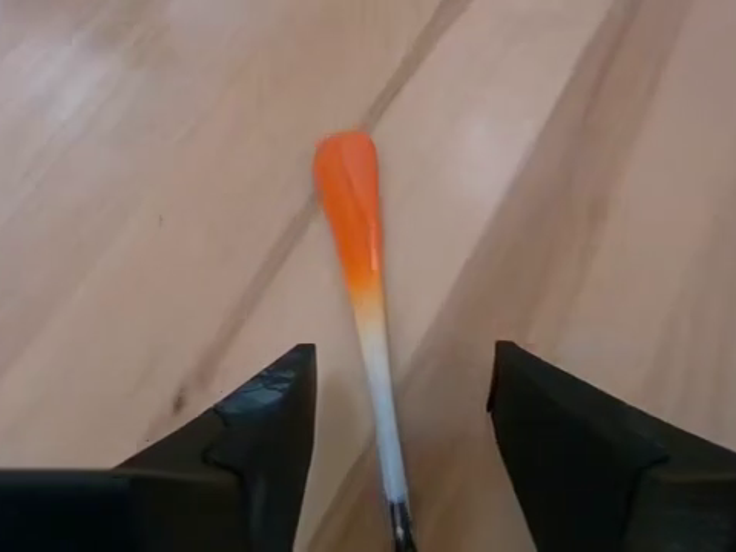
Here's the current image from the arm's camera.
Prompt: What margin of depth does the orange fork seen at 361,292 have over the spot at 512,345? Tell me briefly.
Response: 0.9 inches more distance.

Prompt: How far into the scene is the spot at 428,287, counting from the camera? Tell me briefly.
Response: It's roughly 5.0 inches from the lens.

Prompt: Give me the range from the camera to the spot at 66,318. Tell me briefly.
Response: Roughly 5.3 inches from the viewpoint.

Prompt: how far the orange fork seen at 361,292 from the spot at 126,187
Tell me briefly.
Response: Around 3.3 inches, point to point.

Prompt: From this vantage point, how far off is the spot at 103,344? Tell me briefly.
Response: About 5.1 inches.

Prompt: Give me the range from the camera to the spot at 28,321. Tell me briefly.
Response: It's 5.4 inches away.

